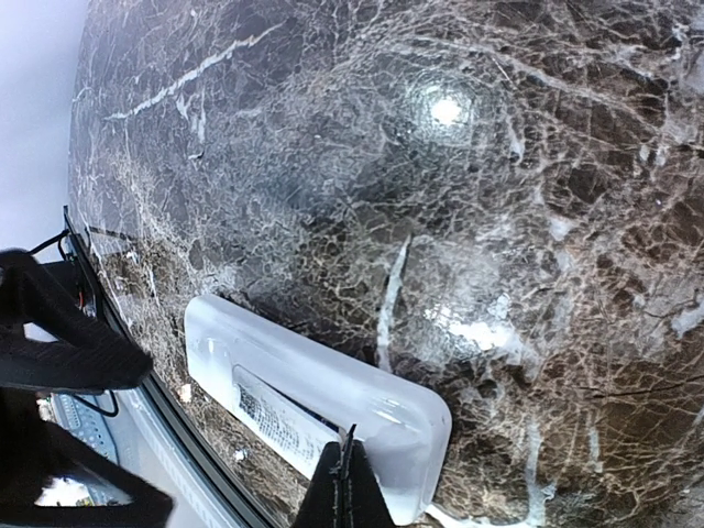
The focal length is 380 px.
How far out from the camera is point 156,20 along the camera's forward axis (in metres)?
0.201

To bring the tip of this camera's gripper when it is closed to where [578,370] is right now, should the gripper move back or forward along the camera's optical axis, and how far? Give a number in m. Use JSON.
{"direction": "back", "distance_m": 0.019}

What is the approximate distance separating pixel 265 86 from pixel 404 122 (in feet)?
0.217

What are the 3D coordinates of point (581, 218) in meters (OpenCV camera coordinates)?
(0.052, -0.010, 0.071)

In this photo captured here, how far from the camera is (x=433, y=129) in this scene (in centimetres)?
9.1

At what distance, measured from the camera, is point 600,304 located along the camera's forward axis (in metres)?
0.070

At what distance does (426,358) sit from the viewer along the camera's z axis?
0.338ft

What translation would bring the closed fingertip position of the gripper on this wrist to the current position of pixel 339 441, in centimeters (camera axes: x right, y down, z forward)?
(-0.1, -0.1, 0.8)

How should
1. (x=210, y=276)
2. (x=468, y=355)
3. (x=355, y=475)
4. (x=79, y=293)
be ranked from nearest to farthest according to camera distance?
(x=355, y=475) → (x=468, y=355) → (x=210, y=276) → (x=79, y=293)

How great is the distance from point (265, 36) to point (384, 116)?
0.071 m

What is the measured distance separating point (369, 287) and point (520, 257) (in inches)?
1.86

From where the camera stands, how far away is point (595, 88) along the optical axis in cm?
6.3

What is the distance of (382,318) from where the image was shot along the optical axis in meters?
0.112

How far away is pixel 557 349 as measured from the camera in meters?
0.078

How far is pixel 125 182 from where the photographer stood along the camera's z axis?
0.850 ft

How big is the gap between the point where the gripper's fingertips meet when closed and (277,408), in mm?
33

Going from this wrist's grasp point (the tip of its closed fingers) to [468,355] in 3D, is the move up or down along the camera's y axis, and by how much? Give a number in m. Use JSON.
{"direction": "up", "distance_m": 0.028}

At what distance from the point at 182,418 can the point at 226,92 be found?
0.224 metres

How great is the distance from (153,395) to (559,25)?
0.351m

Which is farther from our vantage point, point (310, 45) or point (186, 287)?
point (186, 287)

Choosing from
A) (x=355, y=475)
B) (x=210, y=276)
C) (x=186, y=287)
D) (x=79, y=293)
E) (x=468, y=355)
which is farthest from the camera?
(x=79, y=293)

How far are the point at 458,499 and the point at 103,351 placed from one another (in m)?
0.114

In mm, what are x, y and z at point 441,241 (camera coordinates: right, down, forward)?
(26, -6, 95)

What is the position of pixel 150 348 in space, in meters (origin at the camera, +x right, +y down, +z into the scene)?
(-0.153, 0.066, 0.269)

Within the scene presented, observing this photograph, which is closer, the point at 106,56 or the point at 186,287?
the point at 186,287

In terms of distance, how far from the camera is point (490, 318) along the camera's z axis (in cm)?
8.9

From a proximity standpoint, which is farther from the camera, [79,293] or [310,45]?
[79,293]
